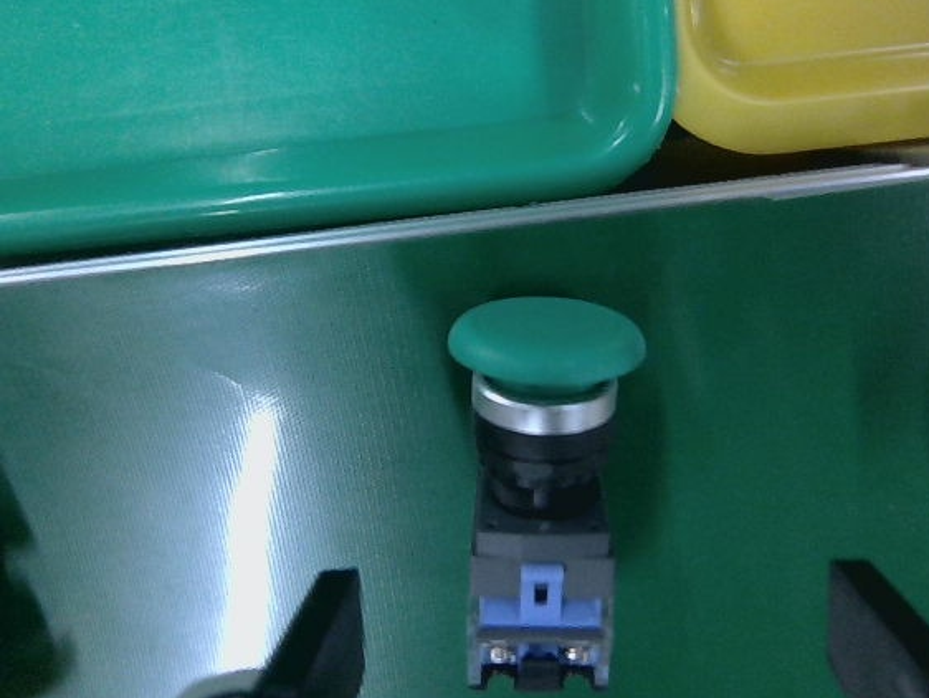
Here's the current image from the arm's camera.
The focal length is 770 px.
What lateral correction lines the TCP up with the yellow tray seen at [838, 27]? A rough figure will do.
The left/right displacement of the yellow tray seen at [838, 27] relative to the tool tip is 3 inches right.
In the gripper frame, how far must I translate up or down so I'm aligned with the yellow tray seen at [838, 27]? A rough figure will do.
The up/down offset of the yellow tray seen at [838, 27] from the tool axis, in the end effector's frame, is 5 inches up.
